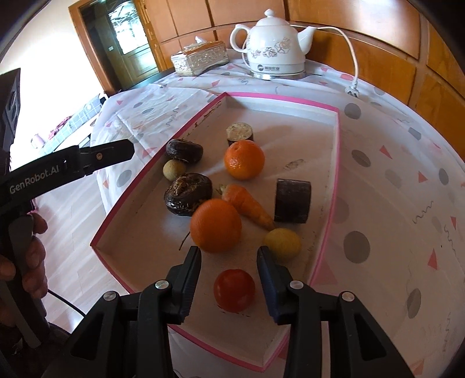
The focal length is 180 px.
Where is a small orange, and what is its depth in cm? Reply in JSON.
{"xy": [244, 158], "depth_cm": 15.7}
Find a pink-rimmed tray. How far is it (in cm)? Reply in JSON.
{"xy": [138, 239], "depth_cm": 16.6}
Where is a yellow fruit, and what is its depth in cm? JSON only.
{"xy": [283, 242], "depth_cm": 12.2}
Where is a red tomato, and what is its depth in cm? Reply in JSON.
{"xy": [234, 286], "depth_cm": 10.6}
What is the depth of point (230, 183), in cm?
18.4
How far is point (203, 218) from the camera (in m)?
0.122
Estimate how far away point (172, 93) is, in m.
0.403
